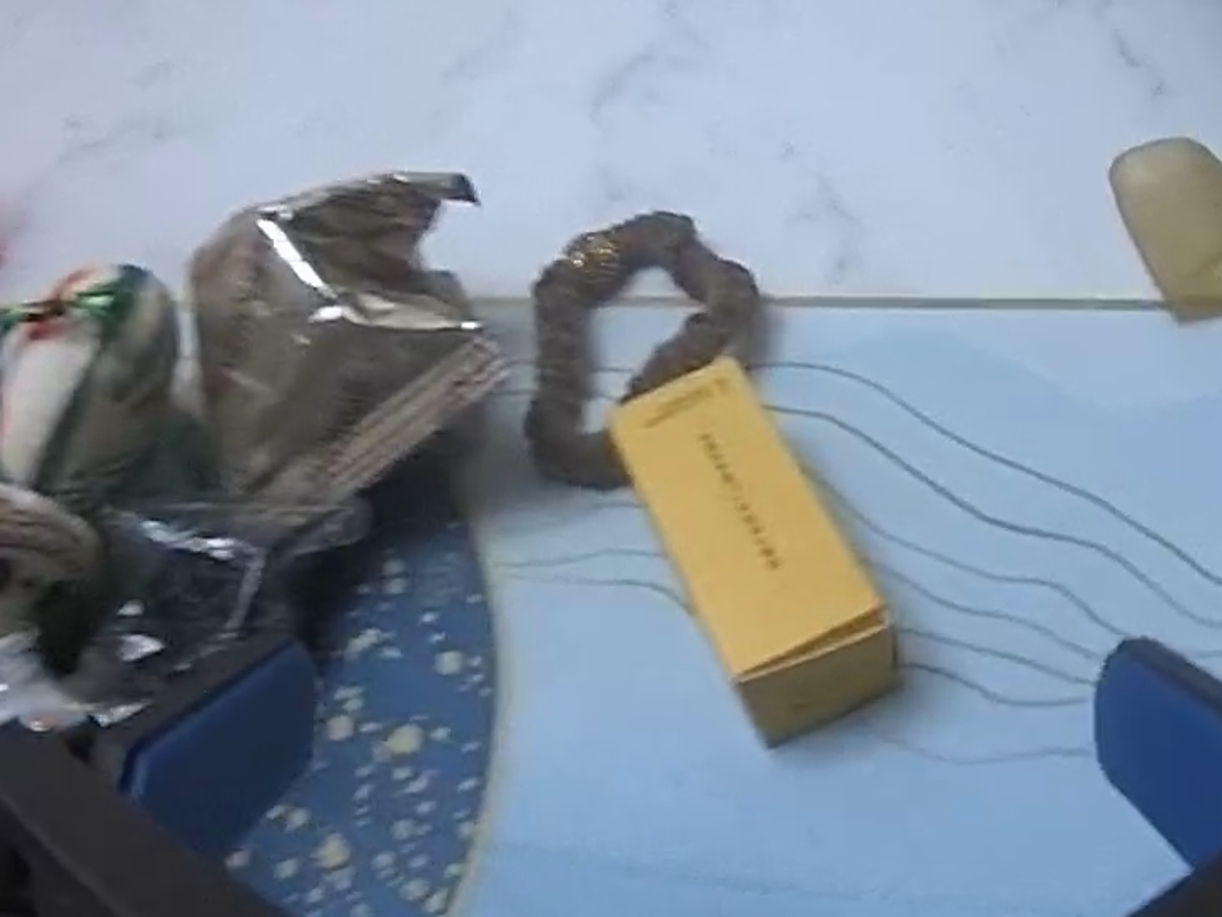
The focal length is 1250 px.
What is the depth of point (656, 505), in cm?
23.9
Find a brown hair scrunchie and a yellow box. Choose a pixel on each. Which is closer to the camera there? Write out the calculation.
Brown hair scrunchie: pixel (596, 263), depth ≈ 31.9 cm
Yellow box: pixel (792, 617), depth ≈ 21.6 cm
Comparison: 21.6 < 31.9
Closer: yellow box
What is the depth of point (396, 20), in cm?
44.9
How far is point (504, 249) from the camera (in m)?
0.35
